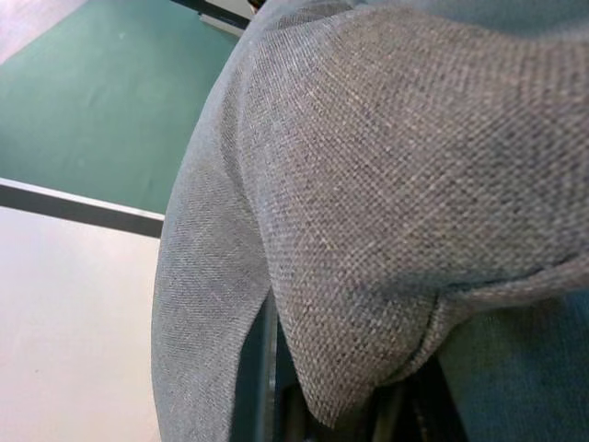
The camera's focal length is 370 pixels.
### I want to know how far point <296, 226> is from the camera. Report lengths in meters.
0.061 meters.

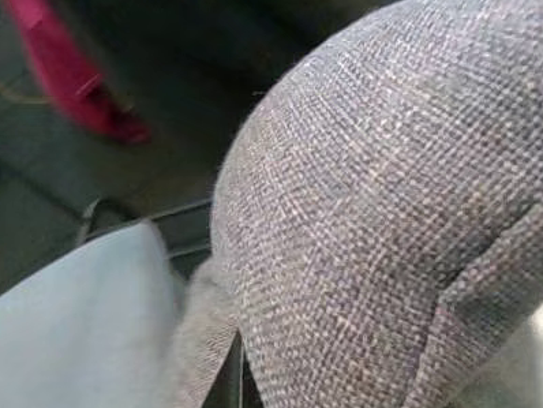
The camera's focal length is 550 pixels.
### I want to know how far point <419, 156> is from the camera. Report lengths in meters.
0.064 meters.

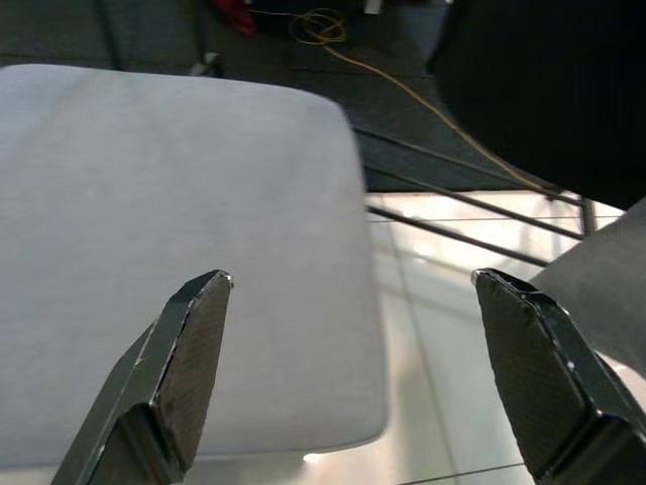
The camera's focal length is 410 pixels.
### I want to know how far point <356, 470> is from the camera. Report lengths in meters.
0.751 meters.

